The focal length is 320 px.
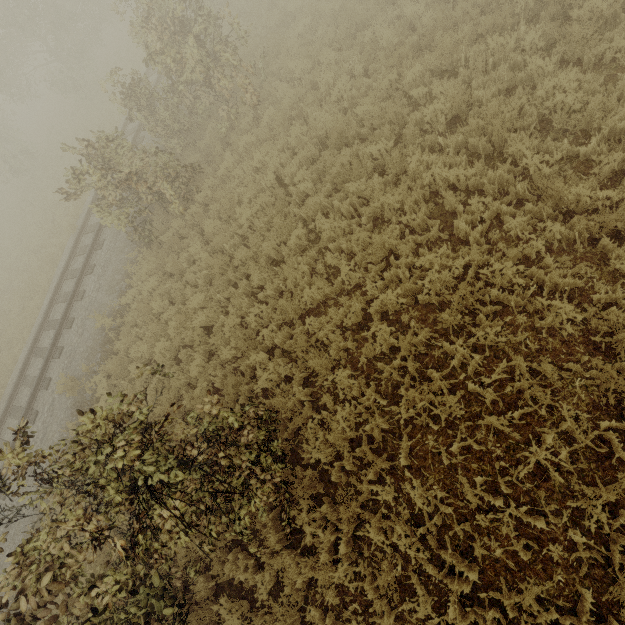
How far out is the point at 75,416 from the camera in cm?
959

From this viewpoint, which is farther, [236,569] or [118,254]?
[118,254]

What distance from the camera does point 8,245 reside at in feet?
64.7

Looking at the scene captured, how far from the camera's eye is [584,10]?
5830mm

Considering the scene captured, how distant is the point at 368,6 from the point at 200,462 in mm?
12269

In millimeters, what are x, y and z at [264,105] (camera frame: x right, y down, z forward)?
(-1578, -6841, 10534)

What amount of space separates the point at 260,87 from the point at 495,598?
14616mm

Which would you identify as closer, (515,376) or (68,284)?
(515,376)

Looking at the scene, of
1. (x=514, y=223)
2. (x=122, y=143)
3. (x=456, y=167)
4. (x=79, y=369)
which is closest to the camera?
(x=514, y=223)

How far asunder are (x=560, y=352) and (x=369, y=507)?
3799mm

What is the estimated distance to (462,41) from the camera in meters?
7.26

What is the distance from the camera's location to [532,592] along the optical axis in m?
3.89

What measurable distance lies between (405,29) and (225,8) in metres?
5.43

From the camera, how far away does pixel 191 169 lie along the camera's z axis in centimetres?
1005

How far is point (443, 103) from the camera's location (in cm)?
710

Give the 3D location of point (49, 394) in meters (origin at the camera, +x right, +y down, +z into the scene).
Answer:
(-8.35, 2.60, 10.22)

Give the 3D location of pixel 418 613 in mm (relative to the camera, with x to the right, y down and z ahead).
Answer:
(1404, 3976, 4245)

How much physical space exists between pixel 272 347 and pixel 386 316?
2.71m

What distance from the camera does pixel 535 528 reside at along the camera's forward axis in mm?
4192

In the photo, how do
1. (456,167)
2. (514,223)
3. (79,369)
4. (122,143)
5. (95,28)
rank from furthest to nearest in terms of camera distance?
(95,28)
(79,369)
(122,143)
(456,167)
(514,223)

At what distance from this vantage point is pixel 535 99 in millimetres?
5979

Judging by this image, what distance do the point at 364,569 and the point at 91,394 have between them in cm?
910

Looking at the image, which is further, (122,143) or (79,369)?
(79,369)
